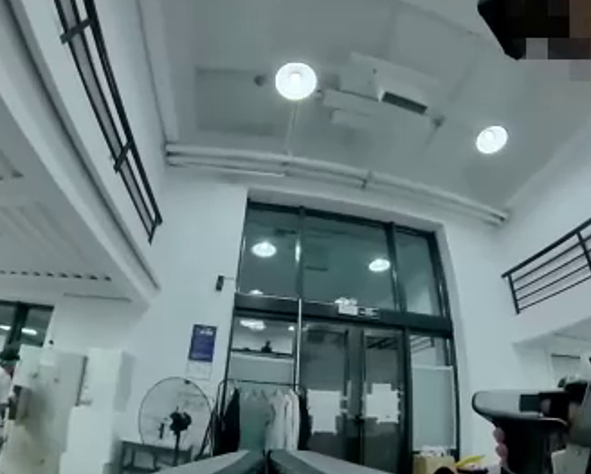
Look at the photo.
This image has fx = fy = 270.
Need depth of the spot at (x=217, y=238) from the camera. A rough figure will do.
418 cm, roughly.
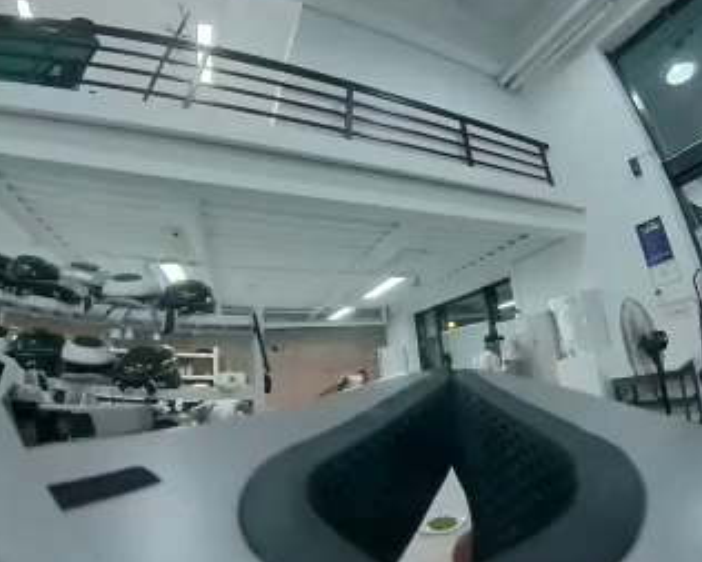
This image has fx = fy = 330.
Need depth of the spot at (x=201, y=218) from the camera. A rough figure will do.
332 cm, roughly.
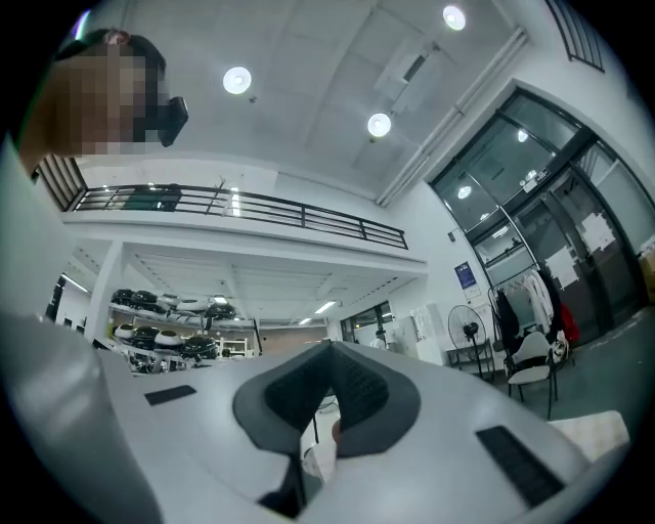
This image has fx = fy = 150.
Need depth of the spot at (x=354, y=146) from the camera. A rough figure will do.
400 cm, roughly.
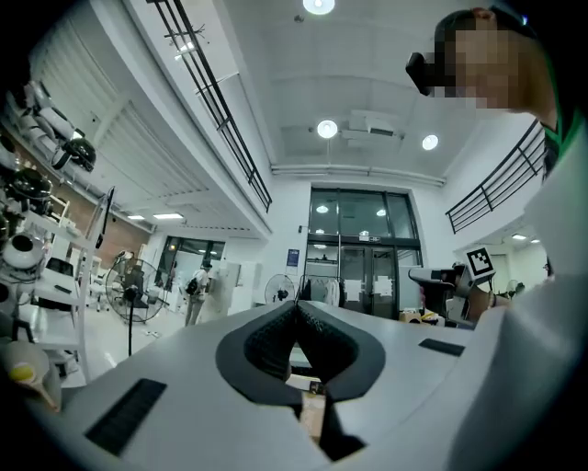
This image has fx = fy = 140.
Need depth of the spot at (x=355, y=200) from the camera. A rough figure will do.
484 cm, roughly.
